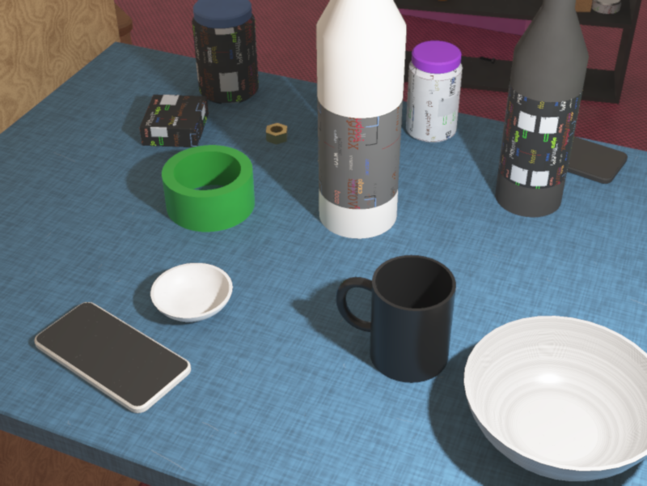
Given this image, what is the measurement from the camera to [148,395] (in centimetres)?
85.8

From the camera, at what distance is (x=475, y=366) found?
0.830 metres

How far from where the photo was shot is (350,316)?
901 millimetres

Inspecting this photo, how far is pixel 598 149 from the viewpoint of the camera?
1158 millimetres

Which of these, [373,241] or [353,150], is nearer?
[353,150]

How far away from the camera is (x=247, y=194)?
105.7 cm

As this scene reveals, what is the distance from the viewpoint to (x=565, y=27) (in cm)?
93.9

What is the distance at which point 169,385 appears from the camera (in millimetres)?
869

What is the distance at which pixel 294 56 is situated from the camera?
318.7 centimetres

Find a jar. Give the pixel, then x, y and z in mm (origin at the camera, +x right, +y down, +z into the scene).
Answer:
(226, 50), at (-124, -245, 1206)

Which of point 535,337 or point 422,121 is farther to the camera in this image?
point 422,121

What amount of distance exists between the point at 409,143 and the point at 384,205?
0.186 m

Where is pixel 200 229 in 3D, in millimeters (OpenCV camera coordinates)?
(-136, -15, 1052)

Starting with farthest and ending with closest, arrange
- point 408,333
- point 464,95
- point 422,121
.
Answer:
point 464,95, point 422,121, point 408,333

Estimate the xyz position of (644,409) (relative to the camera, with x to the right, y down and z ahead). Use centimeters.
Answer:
(27.6, 14.3, 81.3)

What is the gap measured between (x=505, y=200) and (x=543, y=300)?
0.153 meters

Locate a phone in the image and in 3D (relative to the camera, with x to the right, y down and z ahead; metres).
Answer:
(113,356), at (-0.199, 0.108, 0.896)

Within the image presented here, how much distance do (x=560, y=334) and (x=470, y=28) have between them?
2621mm

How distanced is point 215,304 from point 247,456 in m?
0.192
